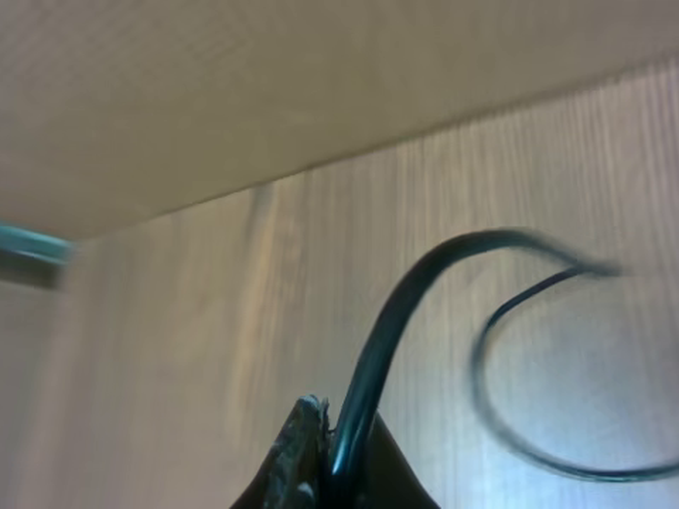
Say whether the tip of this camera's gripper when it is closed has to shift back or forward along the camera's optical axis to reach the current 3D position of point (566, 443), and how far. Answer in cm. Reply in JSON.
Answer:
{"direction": "forward", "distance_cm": 16.2}

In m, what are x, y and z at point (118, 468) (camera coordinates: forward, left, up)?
(0.476, 0.229, -0.222)

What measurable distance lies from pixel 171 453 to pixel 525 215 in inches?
14.96

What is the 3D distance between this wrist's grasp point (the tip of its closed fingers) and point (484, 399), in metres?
0.221

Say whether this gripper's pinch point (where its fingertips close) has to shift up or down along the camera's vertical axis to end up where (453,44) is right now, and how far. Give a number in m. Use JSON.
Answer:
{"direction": "up", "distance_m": 0.162}

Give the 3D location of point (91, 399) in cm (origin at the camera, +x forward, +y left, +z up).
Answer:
(53.6, 28.9, -16.9)

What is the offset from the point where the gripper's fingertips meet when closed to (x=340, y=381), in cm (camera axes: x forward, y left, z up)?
(25.7, 0.1, -6.3)

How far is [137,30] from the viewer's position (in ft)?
0.903

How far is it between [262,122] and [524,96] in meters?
0.195

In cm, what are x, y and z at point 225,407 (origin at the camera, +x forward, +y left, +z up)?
(41.2, 10.2, -13.7)

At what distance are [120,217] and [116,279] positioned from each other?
0.078 meters

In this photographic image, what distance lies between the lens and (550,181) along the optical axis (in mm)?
300

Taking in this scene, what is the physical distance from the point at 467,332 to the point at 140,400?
0.359m

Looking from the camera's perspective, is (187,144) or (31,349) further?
(31,349)

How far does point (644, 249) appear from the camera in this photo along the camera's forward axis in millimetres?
259

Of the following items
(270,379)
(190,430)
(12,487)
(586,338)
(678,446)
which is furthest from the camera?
(12,487)

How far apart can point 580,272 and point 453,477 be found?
0.492 ft

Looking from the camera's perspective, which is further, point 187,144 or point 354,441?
point 187,144

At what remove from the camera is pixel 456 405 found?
0.977 ft

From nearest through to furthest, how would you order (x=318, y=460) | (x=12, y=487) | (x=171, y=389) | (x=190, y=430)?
1. (x=318, y=460)
2. (x=190, y=430)
3. (x=171, y=389)
4. (x=12, y=487)

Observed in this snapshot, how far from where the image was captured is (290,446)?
7.0 centimetres

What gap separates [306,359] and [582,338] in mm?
205

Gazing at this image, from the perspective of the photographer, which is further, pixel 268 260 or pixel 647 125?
pixel 268 260

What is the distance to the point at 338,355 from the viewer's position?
359 mm

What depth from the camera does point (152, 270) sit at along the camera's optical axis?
1.752 ft

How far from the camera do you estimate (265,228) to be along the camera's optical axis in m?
0.445

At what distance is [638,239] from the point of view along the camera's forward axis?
26.2 centimetres
